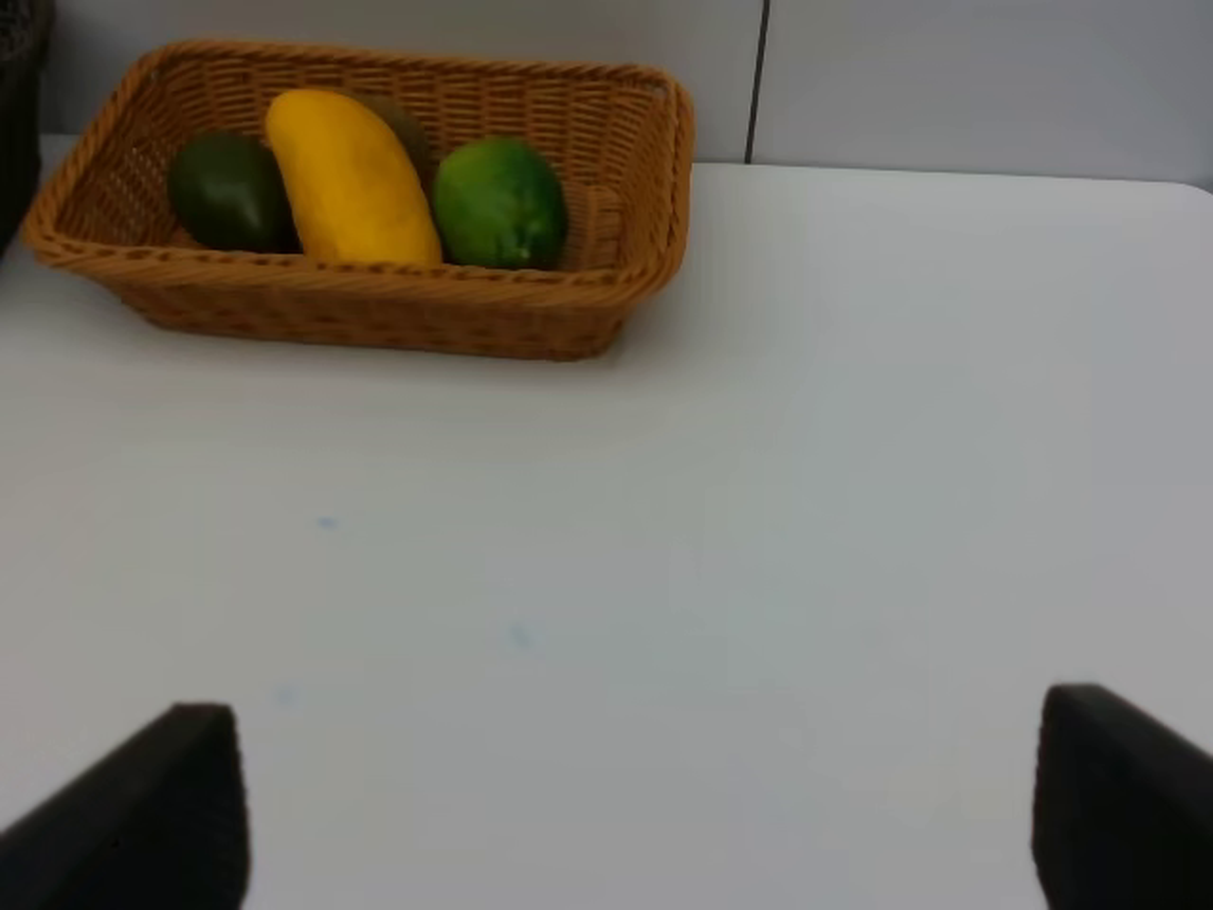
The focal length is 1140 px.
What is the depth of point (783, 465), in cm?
49.9
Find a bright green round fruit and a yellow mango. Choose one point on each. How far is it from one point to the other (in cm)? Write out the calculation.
Bright green round fruit: pixel (499, 198), depth ~ 52.3 cm
Yellow mango: pixel (361, 207), depth ~ 51.6 cm
Gap in the image plane ~ 6.2 cm
Depth gap = 52.3 - 51.6 = 0.7 cm
Straight-line distance = sqrt(gap in the image plane**2 + depth gap**2) = sqrt(6.2**2 + 0.7**2) = 6.2 cm
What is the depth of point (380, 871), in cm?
37.1
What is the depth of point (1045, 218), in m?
0.627
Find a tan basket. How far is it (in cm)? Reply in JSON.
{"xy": [613, 127], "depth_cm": 61.4}
